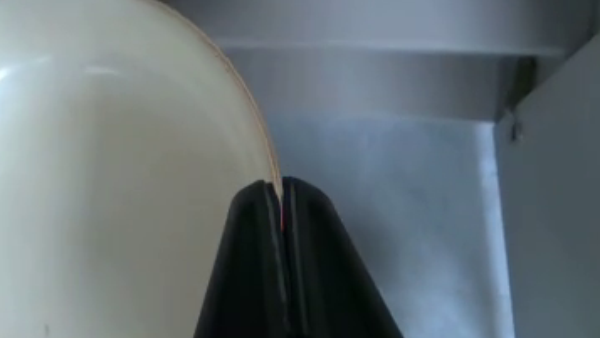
the plate at [21, 246] camera range = 18.2 centimeters
measured distance the plate at [21, 246] to the point at [160, 37] = 8.8 centimeters
depth to the point at [481, 264] = 89.2 centimeters
the point at [29, 325] camera range = 17.6 centimeters
the point at [466, 64] observed depth = 77.1 centimeters
